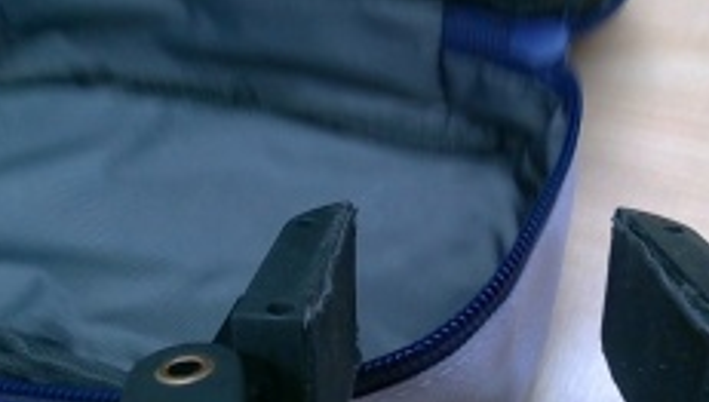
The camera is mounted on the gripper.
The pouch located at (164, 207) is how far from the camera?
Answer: About 18cm.
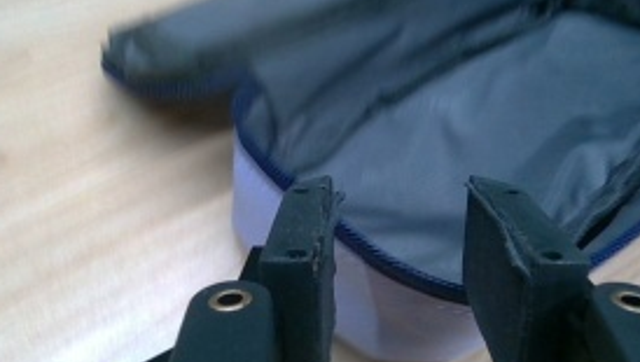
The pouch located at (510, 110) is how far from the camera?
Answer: About 21cm.
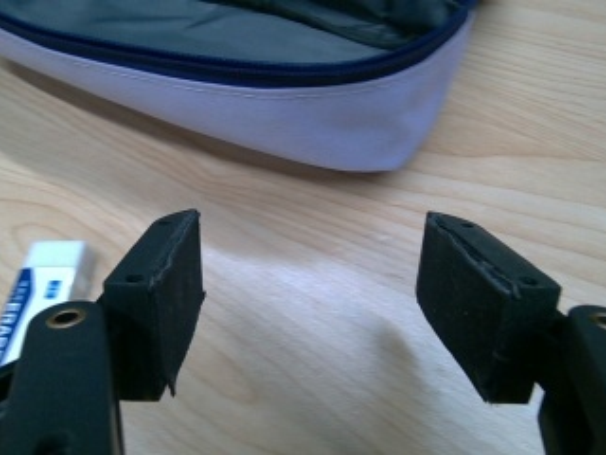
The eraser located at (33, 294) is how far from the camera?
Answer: About 11cm.
